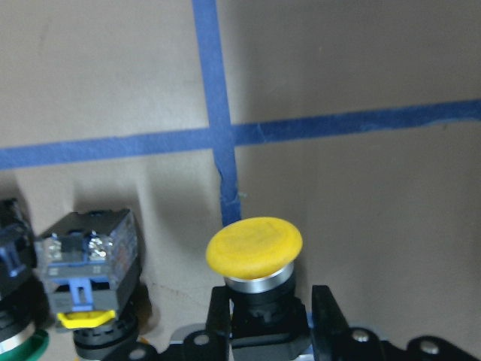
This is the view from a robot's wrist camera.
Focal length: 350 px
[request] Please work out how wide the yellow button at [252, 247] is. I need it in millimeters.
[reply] ~39 millimeters
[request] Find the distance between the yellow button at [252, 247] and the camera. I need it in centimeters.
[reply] ~14.0 centimeters
